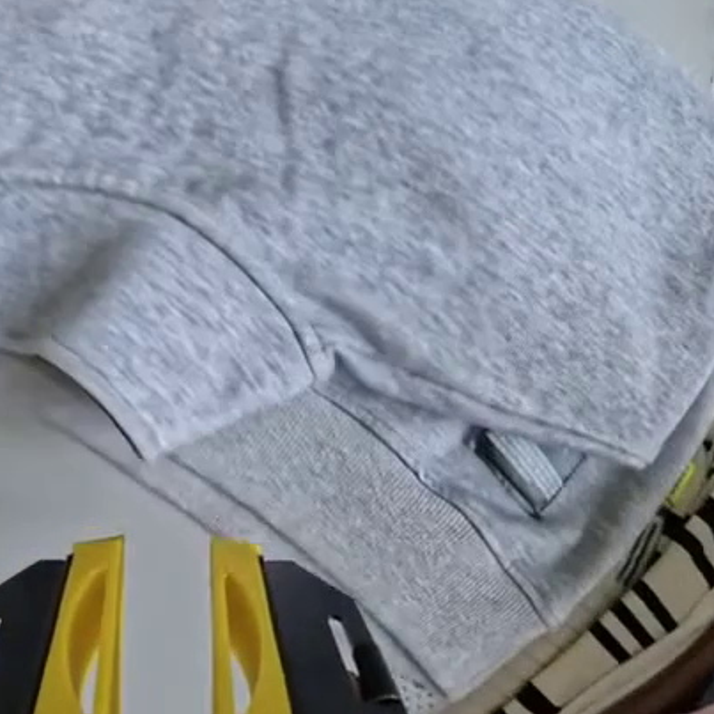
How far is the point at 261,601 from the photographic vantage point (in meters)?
0.086

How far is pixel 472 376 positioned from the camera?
7.95 inches

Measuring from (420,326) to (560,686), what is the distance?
19.5cm

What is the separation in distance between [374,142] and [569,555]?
19.0 cm

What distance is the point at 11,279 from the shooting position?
175 millimetres

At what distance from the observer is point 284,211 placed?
19.0 cm

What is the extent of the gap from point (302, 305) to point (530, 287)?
91 millimetres

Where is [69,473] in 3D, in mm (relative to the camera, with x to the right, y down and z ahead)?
(-127, 46, 194)

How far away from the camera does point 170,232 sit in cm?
17.5

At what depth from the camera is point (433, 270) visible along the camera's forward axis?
200mm

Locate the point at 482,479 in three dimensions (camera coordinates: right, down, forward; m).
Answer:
(0.056, 0.049, 0.219)

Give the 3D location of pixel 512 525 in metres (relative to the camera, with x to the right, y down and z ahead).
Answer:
(0.071, 0.067, 0.215)

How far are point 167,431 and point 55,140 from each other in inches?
5.22

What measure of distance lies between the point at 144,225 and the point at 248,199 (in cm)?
3.9

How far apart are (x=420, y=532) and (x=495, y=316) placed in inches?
3.60

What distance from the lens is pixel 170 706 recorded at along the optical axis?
0.190 m

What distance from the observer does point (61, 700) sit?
52 millimetres

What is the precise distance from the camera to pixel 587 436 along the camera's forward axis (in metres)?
0.209
